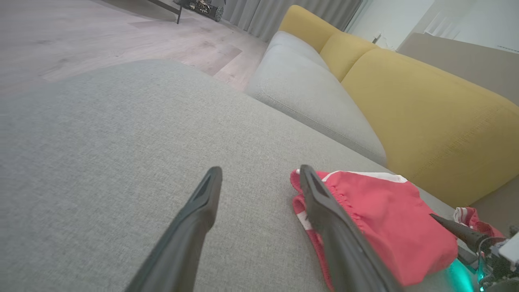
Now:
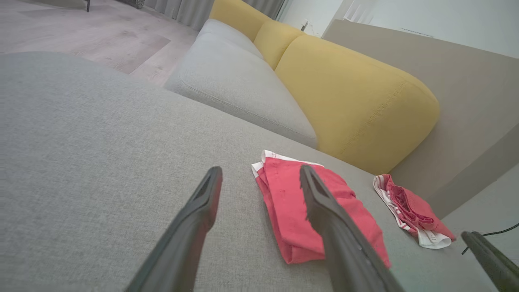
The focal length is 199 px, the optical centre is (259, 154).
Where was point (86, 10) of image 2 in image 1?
[177, 22]
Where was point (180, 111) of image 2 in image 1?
[269, 119]
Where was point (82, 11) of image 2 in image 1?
[173, 23]
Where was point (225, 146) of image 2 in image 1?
[309, 154]
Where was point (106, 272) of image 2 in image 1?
[233, 244]
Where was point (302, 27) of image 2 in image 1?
[374, 40]
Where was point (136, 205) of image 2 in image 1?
[249, 194]
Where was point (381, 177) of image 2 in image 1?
[464, 209]
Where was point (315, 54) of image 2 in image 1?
[390, 70]
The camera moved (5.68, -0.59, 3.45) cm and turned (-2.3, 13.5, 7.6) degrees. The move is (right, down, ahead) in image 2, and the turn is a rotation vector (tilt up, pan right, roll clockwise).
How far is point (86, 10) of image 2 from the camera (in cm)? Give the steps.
Match in image 1: (177, 22)
Lens distortion: too large to triangulate
Estimated depth ≈ 154.2 cm
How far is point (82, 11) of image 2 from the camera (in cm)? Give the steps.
Match in image 1: (173, 23)
Lens distortion: too large to triangulate
Estimated depth ≈ 148.1 cm
